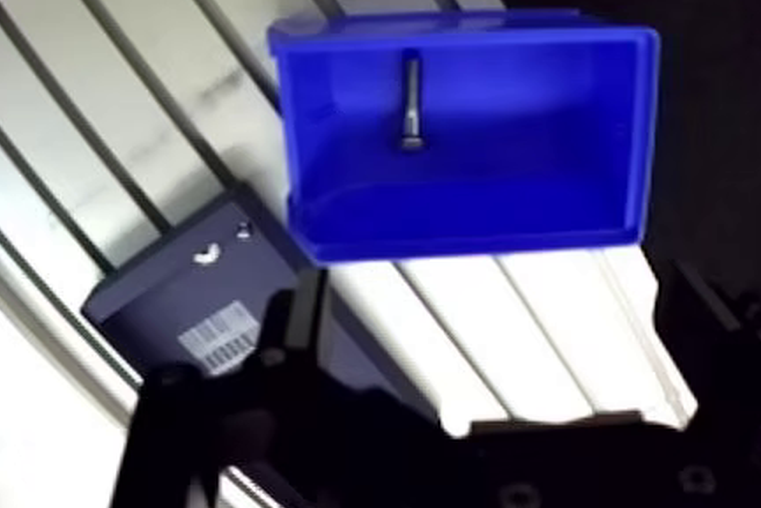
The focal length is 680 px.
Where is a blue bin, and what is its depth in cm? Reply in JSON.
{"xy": [522, 180], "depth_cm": 35.2}
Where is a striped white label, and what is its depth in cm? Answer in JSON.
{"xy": [219, 339], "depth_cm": 40.0}
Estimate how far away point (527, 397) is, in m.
0.43
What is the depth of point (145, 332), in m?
0.40
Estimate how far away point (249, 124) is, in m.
0.35
